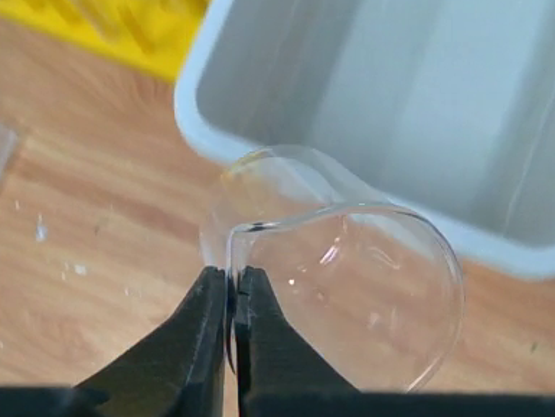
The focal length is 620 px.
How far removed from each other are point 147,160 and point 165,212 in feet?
0.136

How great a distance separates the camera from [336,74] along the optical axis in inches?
17.73

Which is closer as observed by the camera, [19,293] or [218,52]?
[218,52]

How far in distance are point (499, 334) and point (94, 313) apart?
0.281 metres

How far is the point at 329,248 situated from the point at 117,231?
10.30 inches

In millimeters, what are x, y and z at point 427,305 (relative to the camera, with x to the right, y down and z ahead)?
(53, 34, 221)

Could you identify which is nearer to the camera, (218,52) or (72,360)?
(218,52)

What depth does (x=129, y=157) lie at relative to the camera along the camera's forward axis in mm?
457

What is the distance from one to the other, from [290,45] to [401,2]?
0.093m

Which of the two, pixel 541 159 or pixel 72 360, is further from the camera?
pixel 72 360

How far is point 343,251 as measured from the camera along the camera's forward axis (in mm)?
225

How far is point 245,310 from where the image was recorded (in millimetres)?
111

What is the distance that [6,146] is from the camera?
1.501 feet

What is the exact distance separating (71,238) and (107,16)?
6.41 inches

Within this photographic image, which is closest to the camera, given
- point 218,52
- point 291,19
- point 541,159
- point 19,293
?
point 218,52

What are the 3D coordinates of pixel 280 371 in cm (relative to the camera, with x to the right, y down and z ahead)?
(0.0, 2.2, 8.3)

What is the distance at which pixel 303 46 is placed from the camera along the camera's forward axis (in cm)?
44.4

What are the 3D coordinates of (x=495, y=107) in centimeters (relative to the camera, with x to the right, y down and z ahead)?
(15.3, -7.1, 43.9)

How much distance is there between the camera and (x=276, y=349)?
0.301ft

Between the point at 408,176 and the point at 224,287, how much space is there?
0.331m

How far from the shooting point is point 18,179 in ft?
1.511

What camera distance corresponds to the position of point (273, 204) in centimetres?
22.3

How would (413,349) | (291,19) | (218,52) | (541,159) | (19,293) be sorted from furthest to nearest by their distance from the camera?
(19,293), (291,19), (541,159), (218,52), (413,349)
